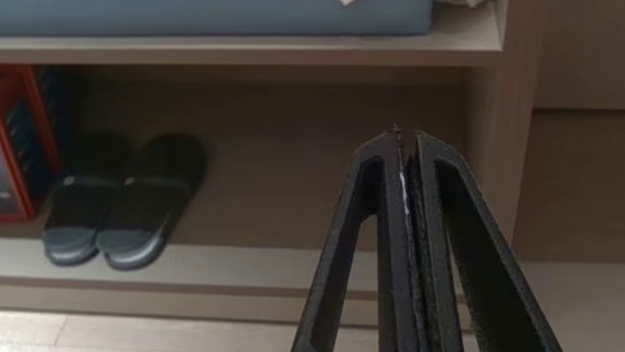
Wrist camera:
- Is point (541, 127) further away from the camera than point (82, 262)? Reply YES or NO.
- YES
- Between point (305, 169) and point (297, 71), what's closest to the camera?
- point (305, 169)
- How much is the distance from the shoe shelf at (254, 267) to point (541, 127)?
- 0.605 m
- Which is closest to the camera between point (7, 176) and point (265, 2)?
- point (265, 2)
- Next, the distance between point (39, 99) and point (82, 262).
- 0.261 m
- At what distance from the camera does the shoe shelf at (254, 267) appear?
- 0.979 m
